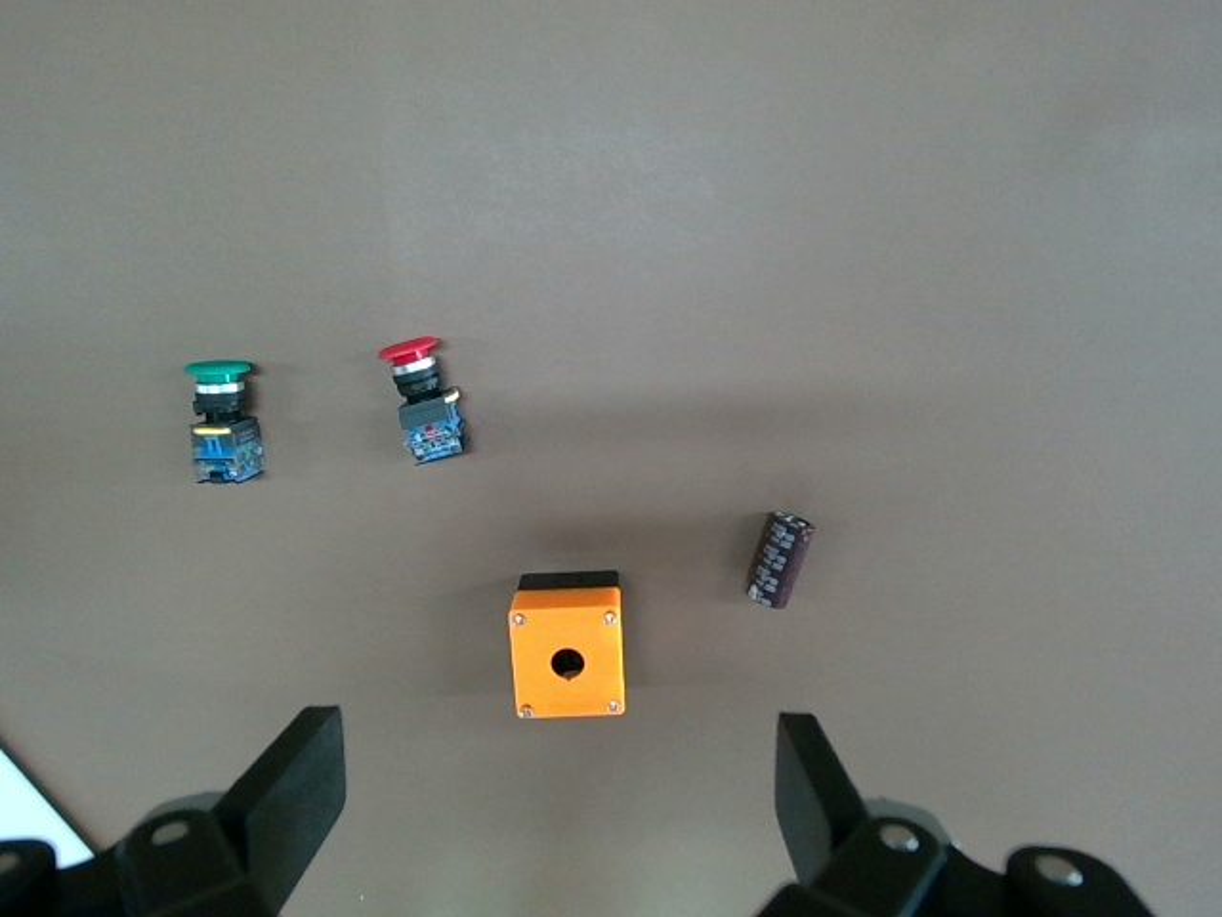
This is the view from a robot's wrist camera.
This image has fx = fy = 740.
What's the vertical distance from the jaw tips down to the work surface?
35.2 centimeters

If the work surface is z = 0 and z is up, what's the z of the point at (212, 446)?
3.6 centimeters

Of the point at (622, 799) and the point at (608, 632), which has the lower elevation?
the point at (622, 799)

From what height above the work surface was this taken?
49.7 centimeters

